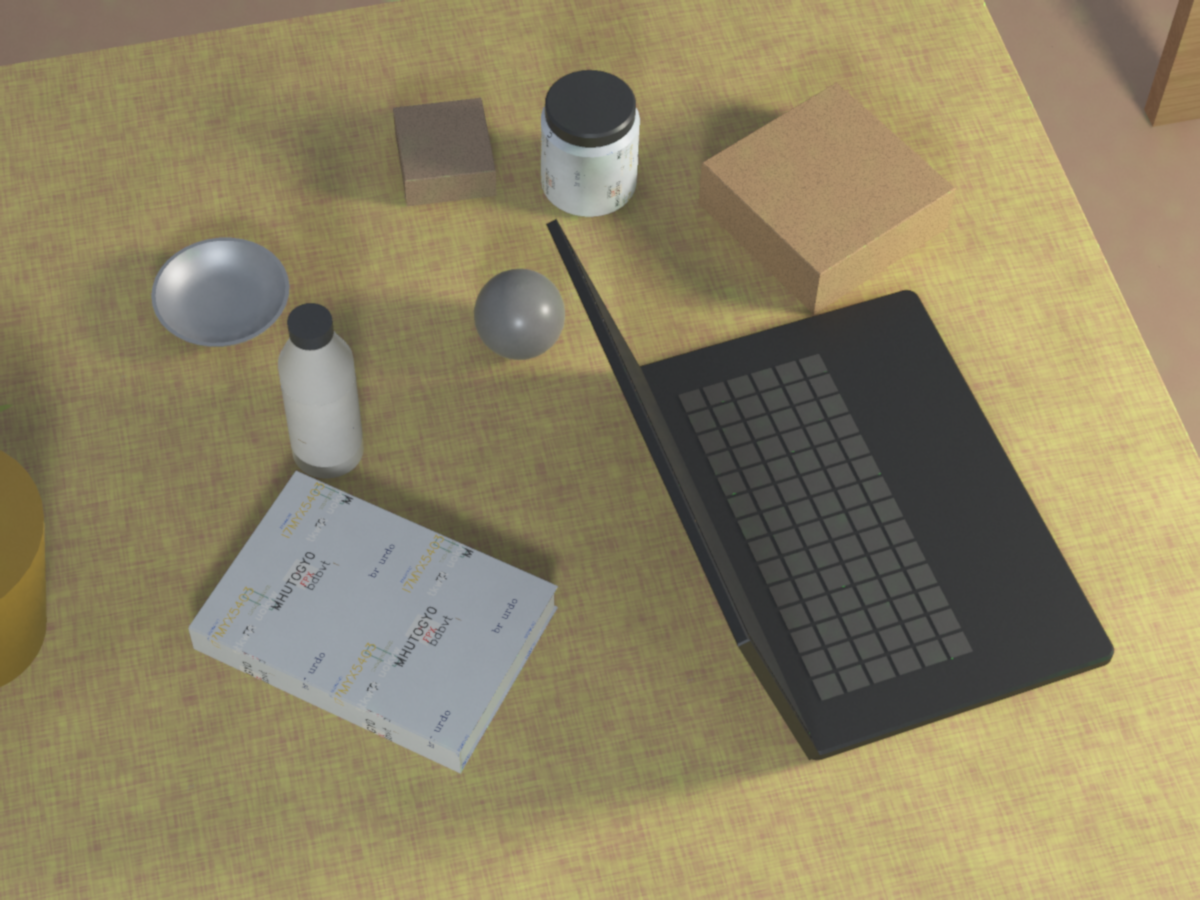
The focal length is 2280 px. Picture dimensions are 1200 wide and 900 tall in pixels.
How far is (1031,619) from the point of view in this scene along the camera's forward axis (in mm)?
1555

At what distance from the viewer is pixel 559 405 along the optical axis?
1.66 metres

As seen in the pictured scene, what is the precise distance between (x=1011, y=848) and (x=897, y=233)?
48.1 cm

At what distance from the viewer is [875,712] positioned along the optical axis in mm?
1513

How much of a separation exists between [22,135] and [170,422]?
1.009 feet

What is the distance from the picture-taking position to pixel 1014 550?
62.42 inches

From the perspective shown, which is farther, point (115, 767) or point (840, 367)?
point (840, 367)

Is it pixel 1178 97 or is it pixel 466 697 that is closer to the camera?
pixel 466 697

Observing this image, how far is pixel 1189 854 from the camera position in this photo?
1474 millimetres

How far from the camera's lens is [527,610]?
1.53m

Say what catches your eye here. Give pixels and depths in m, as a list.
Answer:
- box (444, 151): 1.753 m
- ball (519, 314): 1.631 m

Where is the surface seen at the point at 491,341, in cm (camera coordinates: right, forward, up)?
(-7.8, 164.7, 7.8)

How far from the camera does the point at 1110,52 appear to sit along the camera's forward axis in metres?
3.05

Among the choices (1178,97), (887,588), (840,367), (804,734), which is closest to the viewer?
(804,734)

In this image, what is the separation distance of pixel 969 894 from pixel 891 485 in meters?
0.30

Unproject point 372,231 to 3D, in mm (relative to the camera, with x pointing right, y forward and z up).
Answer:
(-174, 1748, 167)

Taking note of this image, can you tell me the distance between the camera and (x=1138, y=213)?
2900mm

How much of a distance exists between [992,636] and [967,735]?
73mm
